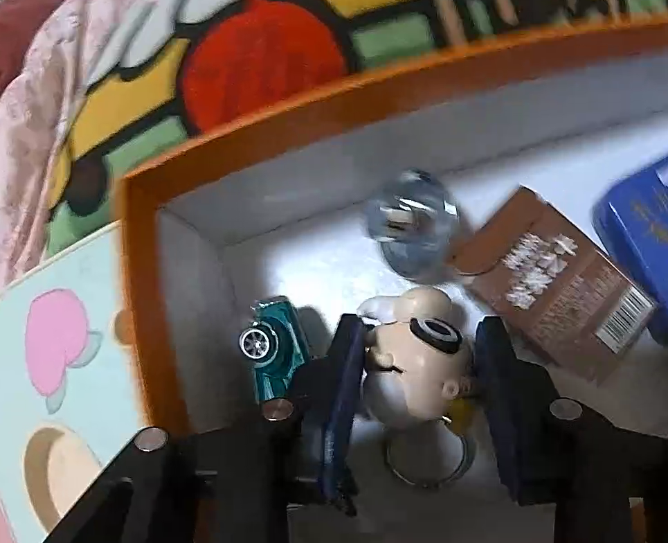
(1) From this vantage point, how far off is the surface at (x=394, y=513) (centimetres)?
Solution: ~13.4 centimetres
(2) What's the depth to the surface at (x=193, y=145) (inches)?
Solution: ~4.1 inches
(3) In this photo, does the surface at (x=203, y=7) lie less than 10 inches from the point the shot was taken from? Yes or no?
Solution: yes
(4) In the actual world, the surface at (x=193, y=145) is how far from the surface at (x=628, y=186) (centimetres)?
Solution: ~13.8 centimetres
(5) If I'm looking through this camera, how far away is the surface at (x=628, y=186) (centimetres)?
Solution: ~11.7 centimetres
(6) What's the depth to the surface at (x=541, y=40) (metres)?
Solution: ~0.092 metres
